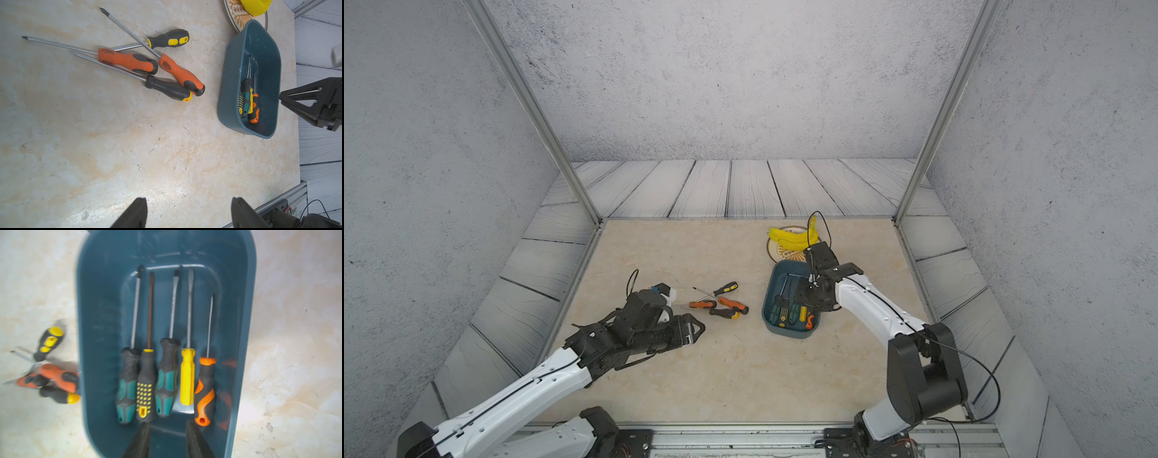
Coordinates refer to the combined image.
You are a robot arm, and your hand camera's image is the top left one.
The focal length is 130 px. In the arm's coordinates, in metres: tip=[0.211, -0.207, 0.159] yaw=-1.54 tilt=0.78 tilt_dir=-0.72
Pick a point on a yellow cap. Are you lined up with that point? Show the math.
Yellow cap: pixel (187, 96)
Spot straight below the gripper: (134, 163)
Offset right in the picture ≈ 0.086 m
Offset up in the picture ≈ 0.109 m
Picture right, in the arm's axes = (cos(yaw), sin(yaw)) = (cos(-1.54), sin(-1.54)) = (0.031, -1.000)
Picture up, in the arm's axes = (-sin(yaw), cos(yaw)) = (1.000, 0.031)
Move = offset right · picture right + offset up · picture up = 0.086 · (0.031, -1.000) + 0.109 · (1.000, 0.031) = (0.112, -0.083) m
Goal = tip + move = (0.211, -0.207) + (0.112, -0.083) = (0.323, -0.290) m
Length of the move = √(0.112² + (-0.083)²) = 0.139 m
Lined up (within 0.02 m)? 0.139 ≥ 0.02, so no
